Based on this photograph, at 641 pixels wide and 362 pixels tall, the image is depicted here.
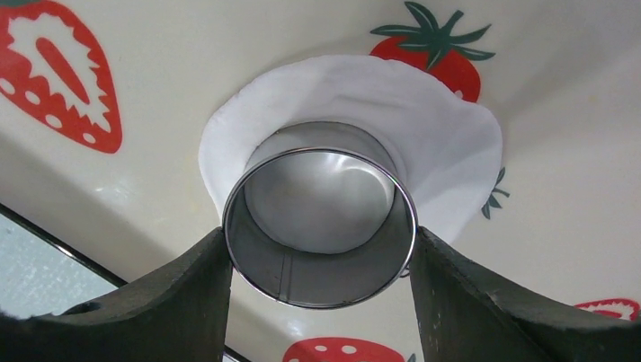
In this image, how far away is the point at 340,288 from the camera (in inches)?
5.71

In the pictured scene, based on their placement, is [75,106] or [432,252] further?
[75,106]

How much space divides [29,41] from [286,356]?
182 mm

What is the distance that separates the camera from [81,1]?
0.421ft

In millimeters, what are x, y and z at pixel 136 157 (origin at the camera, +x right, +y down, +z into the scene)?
(-74, -9, 157)

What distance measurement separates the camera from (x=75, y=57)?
5.42 inches

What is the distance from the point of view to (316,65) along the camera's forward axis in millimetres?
136

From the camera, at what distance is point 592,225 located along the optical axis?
0.548 feet

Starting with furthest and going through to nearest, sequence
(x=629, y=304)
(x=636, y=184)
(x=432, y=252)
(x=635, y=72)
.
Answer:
1. (x=629, y=304)
2. (x=636, y=184)
3. (x=635, y=72)
4. (x=432, y=252)

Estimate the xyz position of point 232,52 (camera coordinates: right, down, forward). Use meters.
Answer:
(-0.031, -0.045, 0.136)

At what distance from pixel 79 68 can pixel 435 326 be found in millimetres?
148

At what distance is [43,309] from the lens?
0.203 metres

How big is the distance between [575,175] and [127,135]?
0.181m

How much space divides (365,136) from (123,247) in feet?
0.402

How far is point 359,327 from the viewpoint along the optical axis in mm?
204

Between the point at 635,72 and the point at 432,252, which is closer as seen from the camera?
the point at 432,252

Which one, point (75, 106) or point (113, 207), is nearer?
point (75, 106)

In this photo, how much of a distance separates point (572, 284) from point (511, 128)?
0.094m

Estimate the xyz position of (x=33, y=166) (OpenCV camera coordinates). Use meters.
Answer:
(-0.118, -0.006, 0.159)

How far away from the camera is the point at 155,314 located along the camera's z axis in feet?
0.239

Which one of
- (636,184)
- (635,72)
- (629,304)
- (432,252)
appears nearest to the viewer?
(432,252)

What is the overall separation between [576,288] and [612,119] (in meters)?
0.088

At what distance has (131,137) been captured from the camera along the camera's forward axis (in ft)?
0.500
